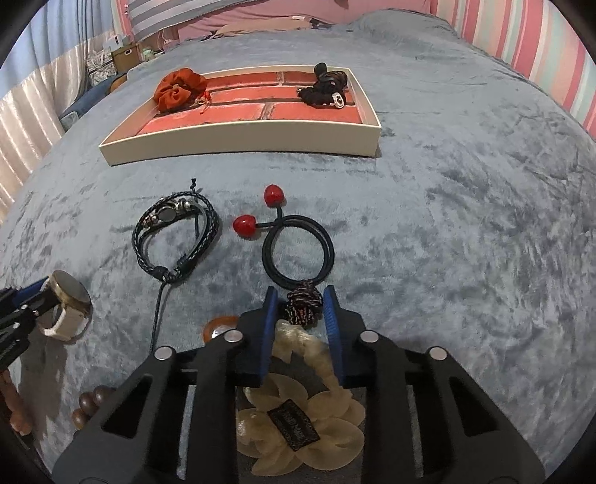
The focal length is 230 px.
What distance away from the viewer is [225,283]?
0.138 meters

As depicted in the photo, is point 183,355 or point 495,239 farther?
point 495,239

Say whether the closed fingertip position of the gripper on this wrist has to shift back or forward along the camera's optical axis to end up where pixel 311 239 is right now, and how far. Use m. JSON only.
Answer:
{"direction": "forward", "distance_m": 0.027}

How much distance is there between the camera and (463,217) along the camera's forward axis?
0.163 meters

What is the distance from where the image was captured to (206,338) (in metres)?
0.113

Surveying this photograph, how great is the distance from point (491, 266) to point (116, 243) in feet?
1.041

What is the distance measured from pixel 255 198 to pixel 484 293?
19.7cm

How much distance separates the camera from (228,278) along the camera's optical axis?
0.139 meters

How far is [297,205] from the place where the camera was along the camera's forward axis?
17.3cm

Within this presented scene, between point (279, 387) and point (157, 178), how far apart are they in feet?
0.691

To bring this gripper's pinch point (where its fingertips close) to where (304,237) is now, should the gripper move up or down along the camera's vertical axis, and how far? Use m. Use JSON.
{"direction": "up", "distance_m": 0.036}

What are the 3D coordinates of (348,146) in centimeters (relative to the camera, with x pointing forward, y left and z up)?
(19.9, -4.7, 8.4)

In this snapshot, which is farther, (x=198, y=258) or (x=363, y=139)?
(x=363, y=139)

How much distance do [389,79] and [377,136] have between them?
1.073 feet

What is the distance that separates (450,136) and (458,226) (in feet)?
0.529

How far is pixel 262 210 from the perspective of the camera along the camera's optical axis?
0.169 m

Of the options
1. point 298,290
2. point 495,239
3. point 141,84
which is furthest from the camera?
point 141,84

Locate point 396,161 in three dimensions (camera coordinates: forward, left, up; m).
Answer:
(0.203, -0.096, 0.074)

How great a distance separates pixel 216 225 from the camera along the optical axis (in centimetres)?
15.2

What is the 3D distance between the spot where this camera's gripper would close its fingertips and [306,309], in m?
0.007

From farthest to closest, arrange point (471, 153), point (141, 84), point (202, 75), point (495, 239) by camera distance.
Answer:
point (141, 84) → point (202, 75) → point (471, 153) → point (495, 239)

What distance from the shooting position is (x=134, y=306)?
12.4 cm

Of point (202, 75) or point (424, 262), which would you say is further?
point (202, 75)

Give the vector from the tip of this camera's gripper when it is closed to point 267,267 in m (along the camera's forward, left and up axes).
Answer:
(0.014, 0.020, 0.017)

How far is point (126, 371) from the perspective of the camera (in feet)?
0.325

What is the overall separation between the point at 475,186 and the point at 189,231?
0.883 ft

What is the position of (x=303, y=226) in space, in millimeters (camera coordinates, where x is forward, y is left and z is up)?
(161, -4, 7)
